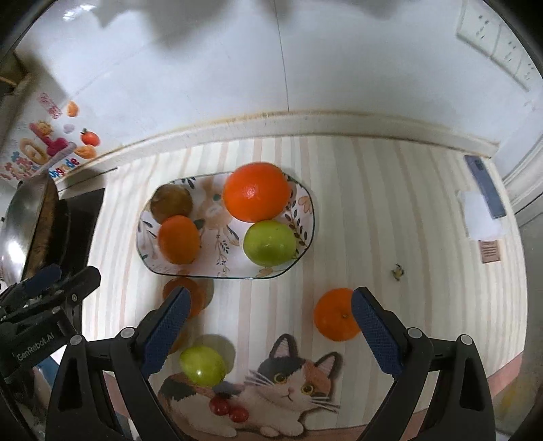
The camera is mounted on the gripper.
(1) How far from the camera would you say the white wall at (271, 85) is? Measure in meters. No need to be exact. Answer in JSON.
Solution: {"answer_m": 0.27}
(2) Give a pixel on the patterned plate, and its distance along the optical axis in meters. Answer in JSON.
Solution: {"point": [146, 244], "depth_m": 0.30}
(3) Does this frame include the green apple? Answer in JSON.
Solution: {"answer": true}
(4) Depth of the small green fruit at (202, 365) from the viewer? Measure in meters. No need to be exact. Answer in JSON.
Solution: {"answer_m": 0.20}
